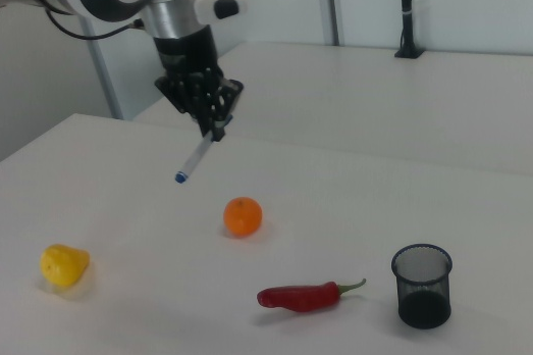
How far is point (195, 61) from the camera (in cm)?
78.8
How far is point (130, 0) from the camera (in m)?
0.655
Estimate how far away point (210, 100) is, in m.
0.854
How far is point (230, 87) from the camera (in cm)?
82.1
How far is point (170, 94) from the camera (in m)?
0.868
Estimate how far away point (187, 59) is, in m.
0.782
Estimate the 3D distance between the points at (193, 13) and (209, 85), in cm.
10.8
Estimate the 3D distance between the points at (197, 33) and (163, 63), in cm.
6.2
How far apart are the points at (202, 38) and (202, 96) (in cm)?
8.8
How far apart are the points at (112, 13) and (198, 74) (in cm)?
17.9
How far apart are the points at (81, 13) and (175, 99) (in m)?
0.227
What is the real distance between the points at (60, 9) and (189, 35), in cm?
15.2
